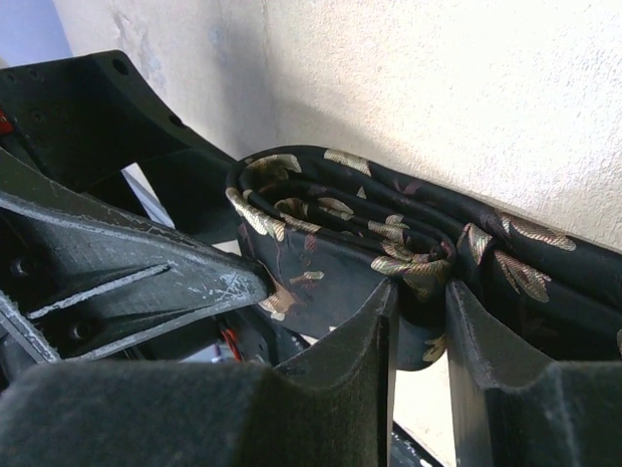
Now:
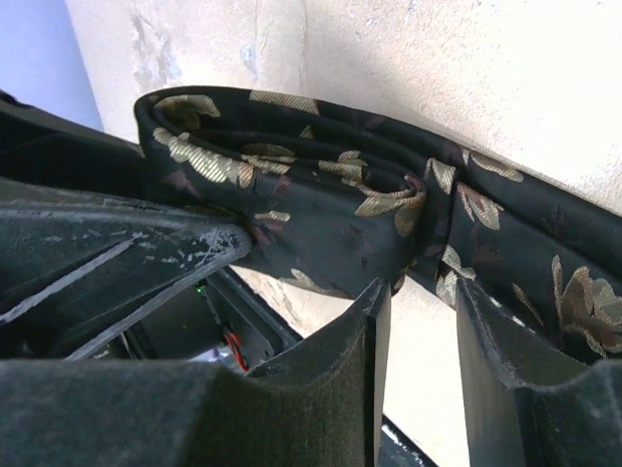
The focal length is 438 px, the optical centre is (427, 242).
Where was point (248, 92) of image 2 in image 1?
moved
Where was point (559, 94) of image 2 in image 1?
[510, 36]
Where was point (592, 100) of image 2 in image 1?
[543, 38]
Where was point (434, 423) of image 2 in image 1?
[423, 409]
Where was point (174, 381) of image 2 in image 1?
on the gripper
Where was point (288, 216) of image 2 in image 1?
moved
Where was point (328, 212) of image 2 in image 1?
moved
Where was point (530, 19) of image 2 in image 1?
out of view
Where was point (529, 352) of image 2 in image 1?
on the gripper
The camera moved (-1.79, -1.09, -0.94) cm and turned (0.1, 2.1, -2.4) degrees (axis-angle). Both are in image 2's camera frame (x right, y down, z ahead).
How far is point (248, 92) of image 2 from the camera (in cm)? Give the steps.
Same point in image 1: it moved, so can't triangulate
Depth ~ 16.3 cm
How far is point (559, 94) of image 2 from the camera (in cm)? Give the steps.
Same point in image 1: (510, 36)
Lens distortion: small
With the camera's turn undone = (510, 36) rotated by (-0.1, -2.1, 2.4) degrees = (502, 42)
Parallax in x = 502 - 559 = -57 px
Pixels from centre = 502 - 427 = 75 px
Depth = (focal length * move right - pixels from centre * move ahead) / parallax = (438 * (-1.79) - 75 * (-0.94)) / (-57) = (-784.02 - (-70.5)) / (-57) = -713.52 / (-57) = 12.5 cm
